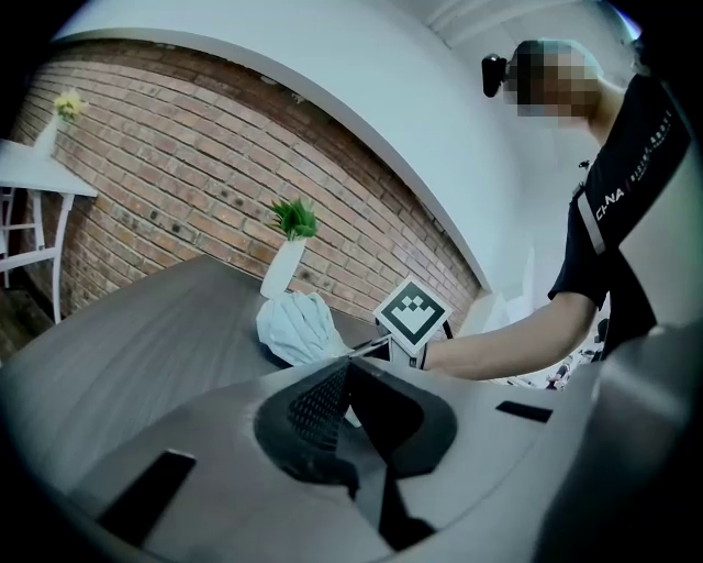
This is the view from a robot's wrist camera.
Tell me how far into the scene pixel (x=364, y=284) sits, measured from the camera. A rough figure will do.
79 centimeters
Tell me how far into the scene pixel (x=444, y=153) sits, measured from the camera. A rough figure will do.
65 centimeters
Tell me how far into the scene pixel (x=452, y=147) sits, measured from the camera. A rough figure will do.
67 centimeters
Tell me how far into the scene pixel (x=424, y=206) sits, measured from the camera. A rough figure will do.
84 centimeters
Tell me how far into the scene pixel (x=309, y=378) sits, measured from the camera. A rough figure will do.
8 centimeters
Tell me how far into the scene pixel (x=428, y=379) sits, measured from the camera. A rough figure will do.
7 centimeters
